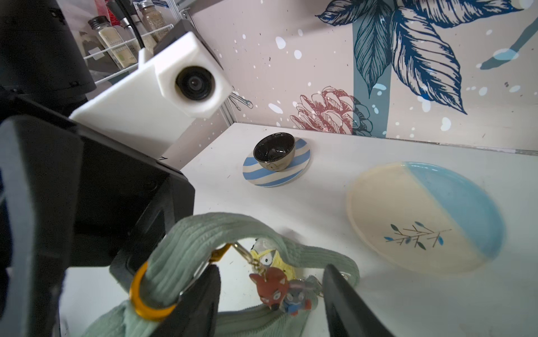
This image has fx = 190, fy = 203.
Q1. Checking alignment with the strap at (187, 249): does the arm go left or right?
A1. Left.

Q2. Up or down from the gripper's aim in the wrist cam: how far to the strap at (187, 249)? No need to be exact.
A2. Up 2 centimeters.

Q3. Let me know the depth of the strap at (187, 249). No need to be exact.
A3. 9 centimeters.

